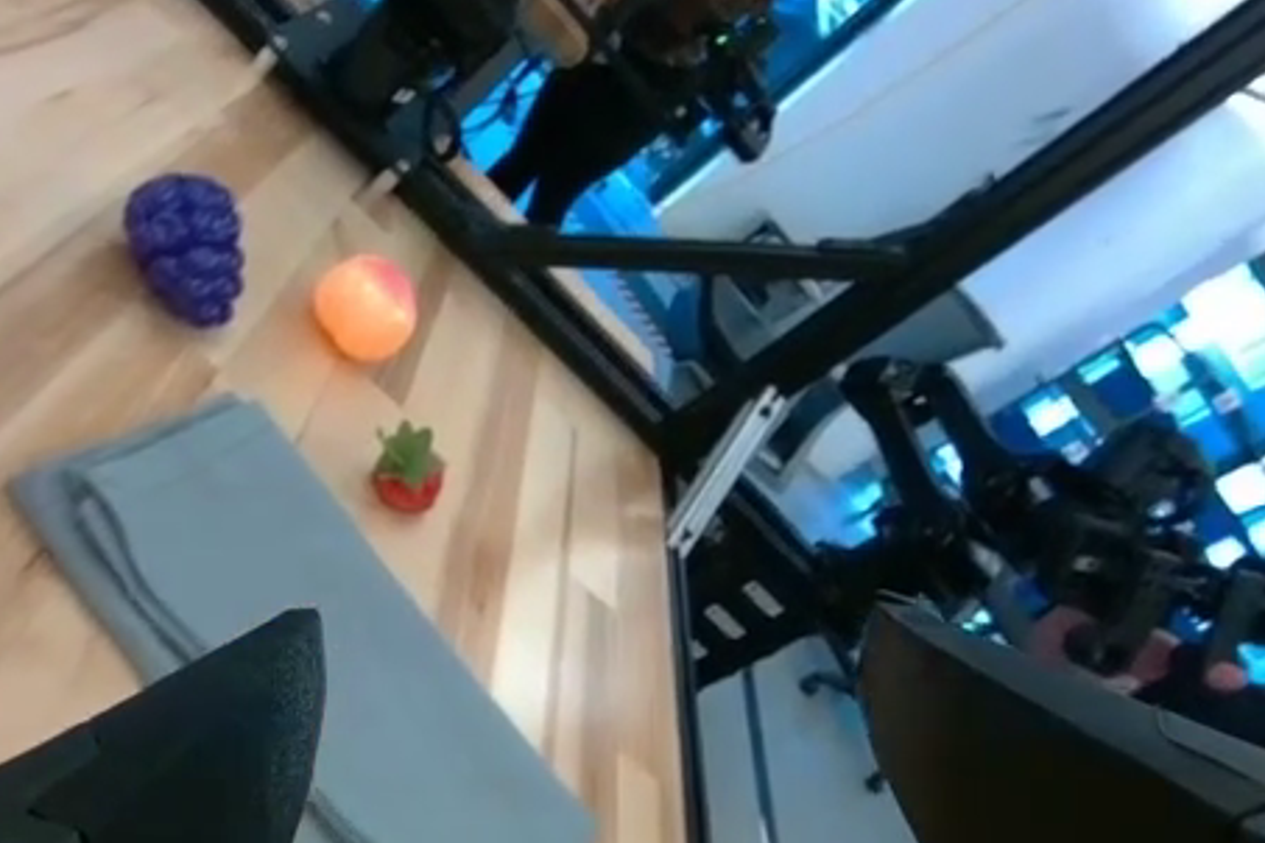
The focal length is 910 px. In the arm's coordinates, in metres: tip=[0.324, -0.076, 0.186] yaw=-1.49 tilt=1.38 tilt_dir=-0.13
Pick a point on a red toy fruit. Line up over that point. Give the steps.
Red toy fruit: at (411, 467)
Spot straight below the gripper: below the picture
Gap right in the picture ~ 0.079 m
Gap up in the picture ~ 0.264 m
Picture right, in the arm's axes = (cos(yaw), sin(yaw)) = (cos(-1.49), sin(-1.49)) = (0.081, -0.997)
Picture up, in the arm's axes = (-sin(yaw), cos(yaw)) = (0.997, 0.081)
Move = gap right * picture right + gap up * picture up = 0.079 * (0.081, -0.997) + 0.264 * (0.997, 0.081) = (0.270, -0.057) m
Target = tip + move = (0.324, -0.076) + (0.270, -0.057) = (0.594, -0.133) m
Length of the move = sqrt(0.270**2 + (-0.057)**2) = 0.276 m
Lined up already (within 0.02 m)? 0.276 >= 0.02, so no
